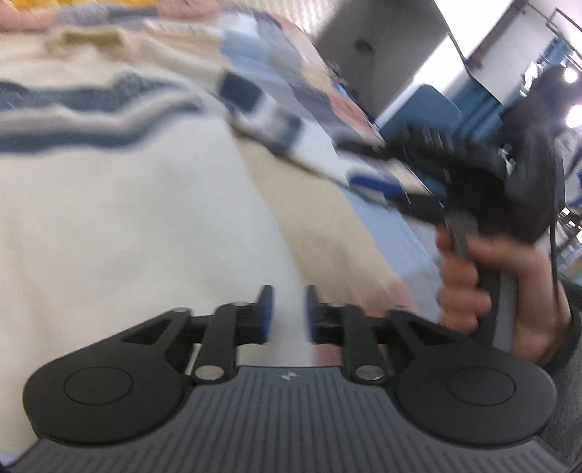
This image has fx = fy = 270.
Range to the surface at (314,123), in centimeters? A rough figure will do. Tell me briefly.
The surface at (314,123) is at a depth of 68 cm.

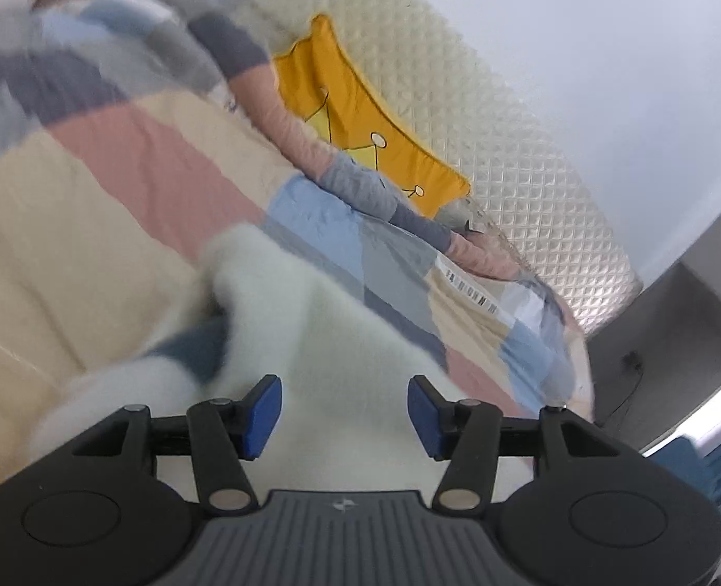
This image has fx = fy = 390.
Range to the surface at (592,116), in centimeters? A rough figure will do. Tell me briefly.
The surface at (592,116) is at a depth of 111 cm.

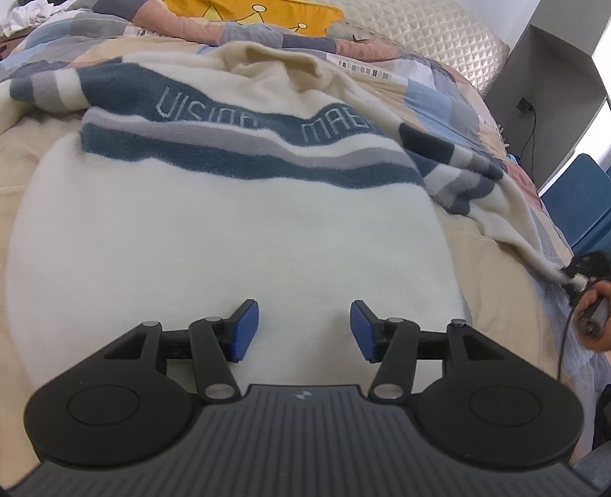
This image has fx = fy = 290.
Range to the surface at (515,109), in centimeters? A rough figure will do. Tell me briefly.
The surface at (515,109) is at a depth of 127 cm.

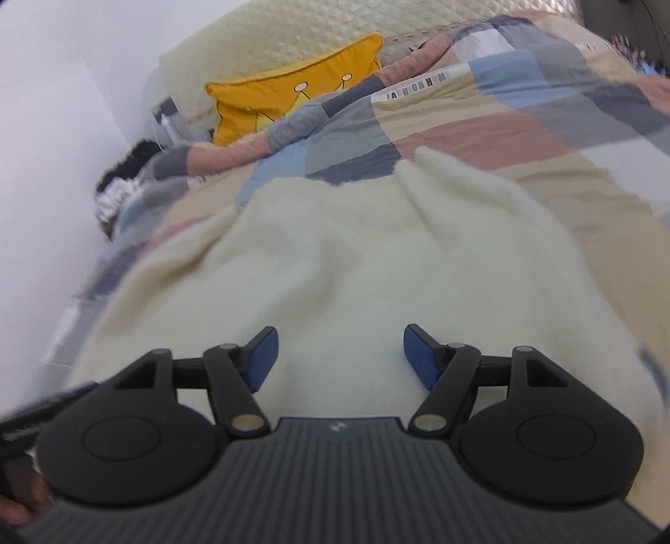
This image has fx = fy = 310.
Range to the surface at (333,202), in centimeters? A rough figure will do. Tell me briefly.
The surface at (333,202) is at a depth of 30 cm.

